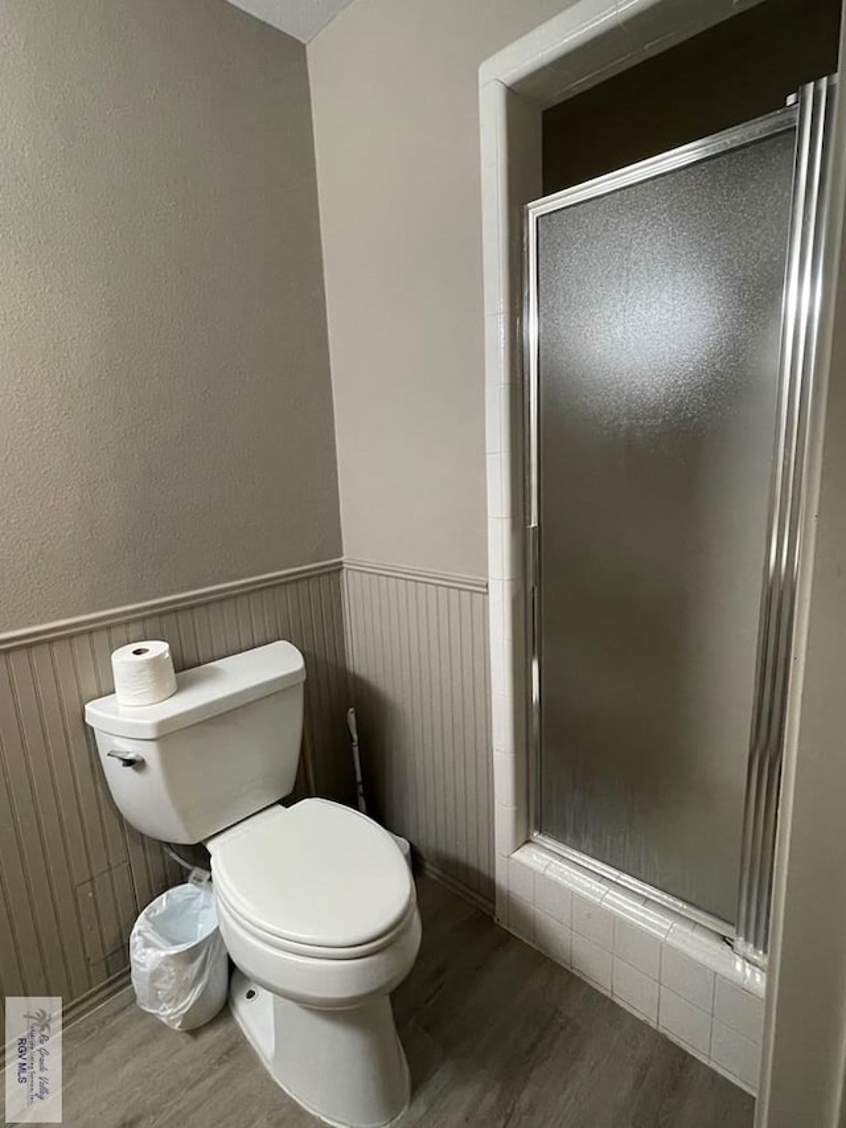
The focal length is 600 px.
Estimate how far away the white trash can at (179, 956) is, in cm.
137.0
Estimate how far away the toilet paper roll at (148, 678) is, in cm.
131.9
